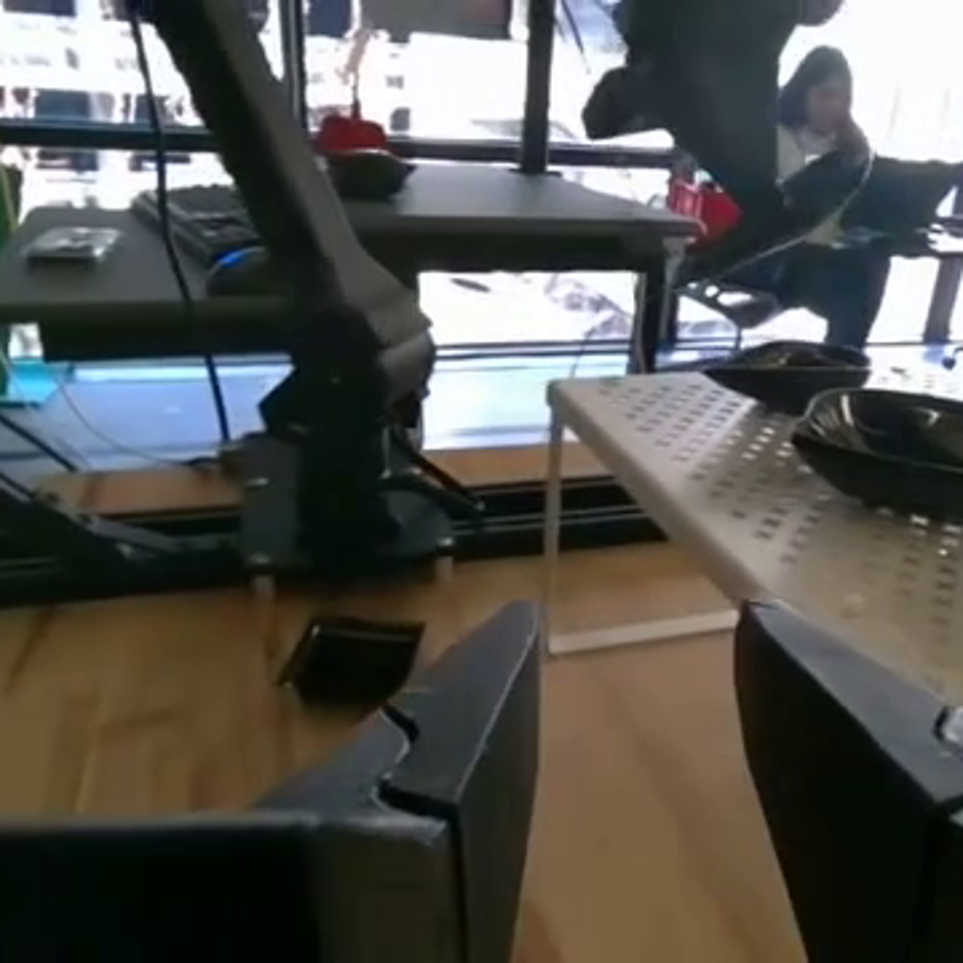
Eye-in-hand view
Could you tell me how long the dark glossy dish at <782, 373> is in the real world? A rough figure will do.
My estimate is 7 cm.
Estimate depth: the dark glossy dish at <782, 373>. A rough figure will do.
Looks like 38 cm.
